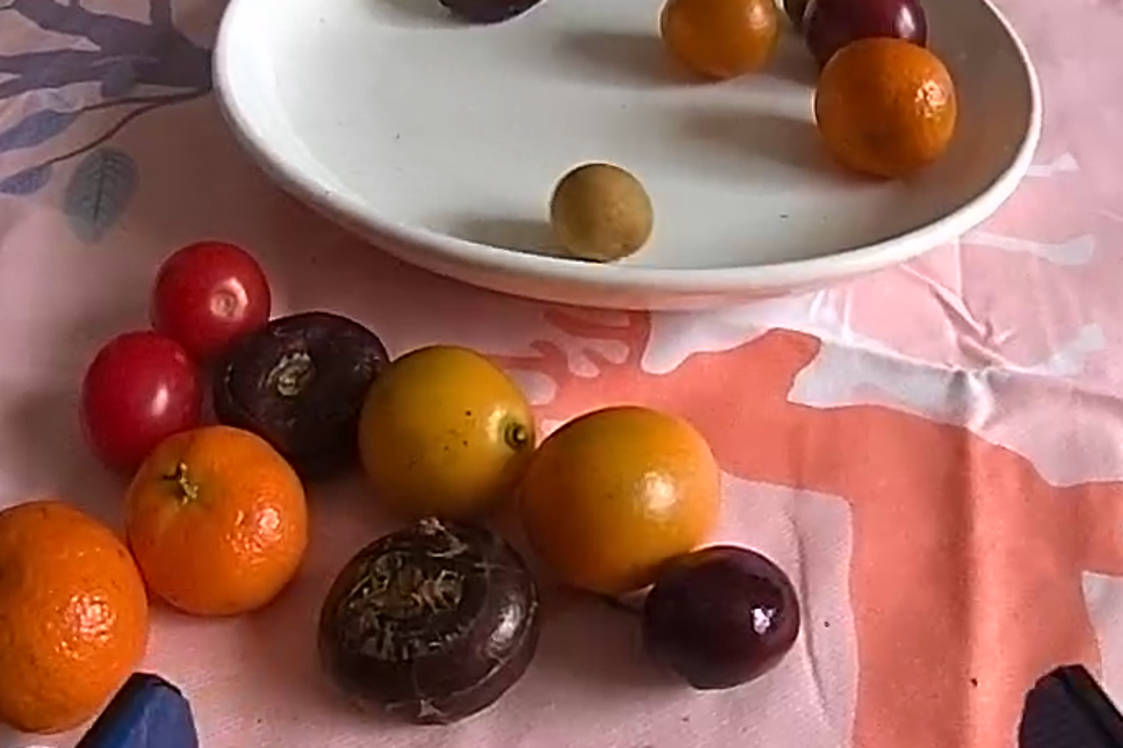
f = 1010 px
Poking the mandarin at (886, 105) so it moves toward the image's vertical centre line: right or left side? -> right
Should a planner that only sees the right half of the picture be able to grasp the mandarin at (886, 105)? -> yes
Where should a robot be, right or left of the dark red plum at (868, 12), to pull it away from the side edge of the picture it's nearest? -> left
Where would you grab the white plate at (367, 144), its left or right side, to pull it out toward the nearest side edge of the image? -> left
